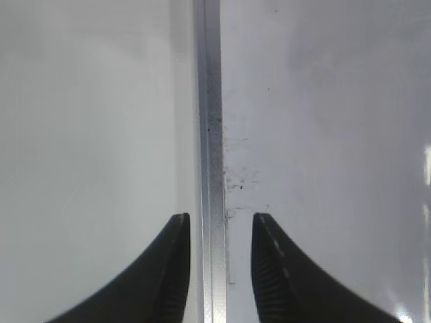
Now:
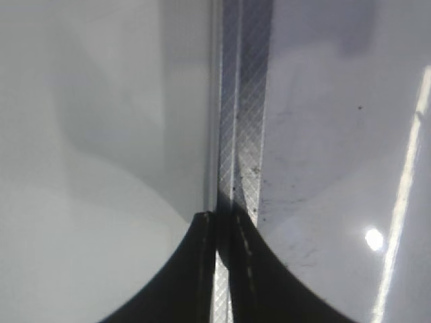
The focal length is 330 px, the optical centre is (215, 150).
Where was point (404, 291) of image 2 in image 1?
[325, 210]
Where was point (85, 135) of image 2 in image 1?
[134, 109]
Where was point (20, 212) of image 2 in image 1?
[98, 151]
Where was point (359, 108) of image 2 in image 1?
[272, 92]
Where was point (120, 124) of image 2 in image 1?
[151, 103]
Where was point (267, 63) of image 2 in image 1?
[221, 70]
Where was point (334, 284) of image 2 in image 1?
[277, 202]
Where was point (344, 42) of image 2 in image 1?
[257, 60]
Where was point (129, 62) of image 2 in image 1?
[157, 73]
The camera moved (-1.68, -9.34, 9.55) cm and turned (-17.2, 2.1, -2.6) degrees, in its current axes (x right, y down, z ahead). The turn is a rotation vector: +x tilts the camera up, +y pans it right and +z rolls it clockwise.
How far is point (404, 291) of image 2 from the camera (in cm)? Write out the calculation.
Match in image 1: (325, 210)
Lens distortion: small
Without the rotation = (325, 210) rotated by (17.2, -2.1, 2.6) degrees = (310, 115)
Parallax in y = 115 − 291 = -176 px
Pixels from centre = 115 − 150 = -35 px
Depth = (focal length × move down − pixels from centre × move ahead) / parallax = (330 × (-9.34) − (-35) × 9.55) / (-176) = (-3082.2 − (-334.25)) / (-176) = -2747.95 / (-176) = 15.6 cm
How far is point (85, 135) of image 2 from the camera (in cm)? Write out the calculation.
Match in image 1: (134, 109)
Lens distortion: small
Without the rotation = (134, 109) rotated by (17.2, -2.1, 2.6) degrees = (117, -4)
Parallax in y = -4 − 135 = -139 px
Pixels from centre = -4 − 150 = -154 px
Depth = (focal length × move down − pixels from centre × move ahead) / parallax = (330 × (-9.34) − (-154) × 9.55) / (-139) = (-3082.2 − (-1470.7)) / (-139) = -1611.5 / (-139) = 11.6 cm
